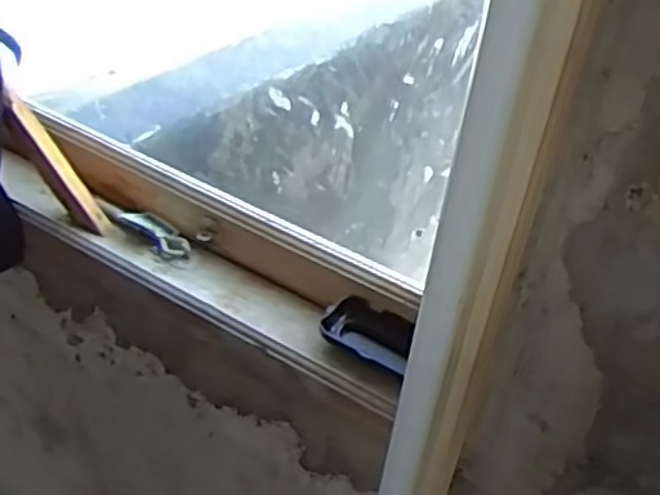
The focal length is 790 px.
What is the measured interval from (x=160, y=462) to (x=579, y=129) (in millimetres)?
674

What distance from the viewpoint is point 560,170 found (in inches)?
18.47

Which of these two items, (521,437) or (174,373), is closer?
(521,437)

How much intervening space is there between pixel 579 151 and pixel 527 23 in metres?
0.107

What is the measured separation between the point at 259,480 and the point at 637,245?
496 millimetres

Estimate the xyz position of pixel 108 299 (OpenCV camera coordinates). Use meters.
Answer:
(-0.231, 0.056, 0.822)

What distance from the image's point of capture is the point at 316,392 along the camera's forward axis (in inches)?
27.98

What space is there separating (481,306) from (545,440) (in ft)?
0.490

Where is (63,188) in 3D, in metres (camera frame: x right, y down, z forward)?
(-0.272, -0.058, 0.813)

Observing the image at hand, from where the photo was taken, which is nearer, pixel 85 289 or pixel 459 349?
pixel 459 349

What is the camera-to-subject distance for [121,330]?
84.1 cm

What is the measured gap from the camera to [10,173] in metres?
0.833

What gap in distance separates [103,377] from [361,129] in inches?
18.01

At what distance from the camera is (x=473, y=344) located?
508mm

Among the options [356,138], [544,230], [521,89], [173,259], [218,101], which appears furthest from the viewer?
[218,101]

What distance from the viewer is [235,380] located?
0.767 metres

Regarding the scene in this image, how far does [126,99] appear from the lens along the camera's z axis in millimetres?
1003

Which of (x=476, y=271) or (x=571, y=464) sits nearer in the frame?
(x=476, y=271)

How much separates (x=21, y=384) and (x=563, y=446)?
0.770 meters

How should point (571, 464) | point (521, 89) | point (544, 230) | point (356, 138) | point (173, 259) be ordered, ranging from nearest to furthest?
point (521, 89) → point (544, 230) → point (571, 464) → point (356, 138) → point (173, 259)

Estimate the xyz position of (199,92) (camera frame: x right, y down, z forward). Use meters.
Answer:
(-0.177, -0.208, 1.086)

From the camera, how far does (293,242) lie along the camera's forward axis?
2.498 feet

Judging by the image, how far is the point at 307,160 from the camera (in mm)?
707
